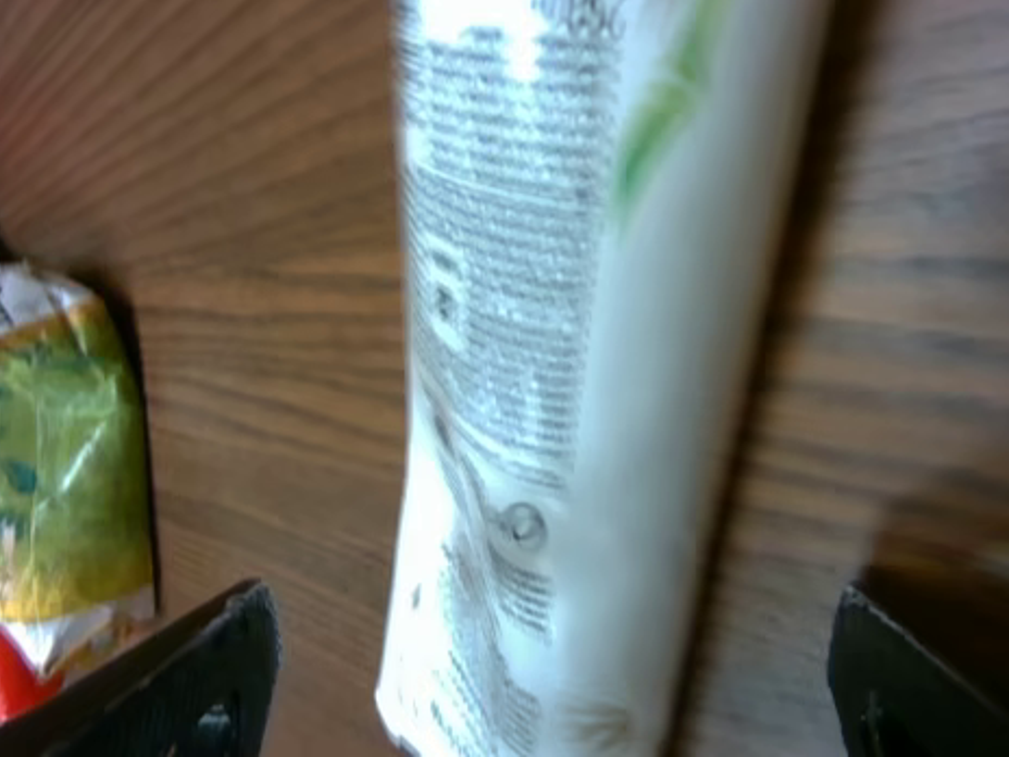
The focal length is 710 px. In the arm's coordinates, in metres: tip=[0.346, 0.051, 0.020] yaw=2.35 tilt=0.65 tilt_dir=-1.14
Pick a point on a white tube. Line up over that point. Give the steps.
White tube: pixel (603, 90)
Where the gripper would land: (584, 593)
Gap right in the image: about 0.006 m
Gap up in the image: about 0.067 m
Image right, in the arm's axes = (cos(yaw), sin(yaw)) = (cos(2.35), sin(2.35)) = (-0.703, 0.711)
Image up, in the arm's axes = (-sin(yaw), cos(yaw)) = (-0.711, -0.703)
Move = gap right * image right + gap up * image up = 0.006 * (-0.703, 0.711) + 0.067 * (-0.711, -0.703) = (-0.052, -0.043) m
New position = tip + move = (0.346, 0.051) + (-0.052, -0.043) = (0.294, 0.008) m
Length of the move = sqrt((-0.052)^2 + (-0.043)^2) = 0.067 m
Lined up already (within 0.02 m)? 0.067 >= 0.02, so no
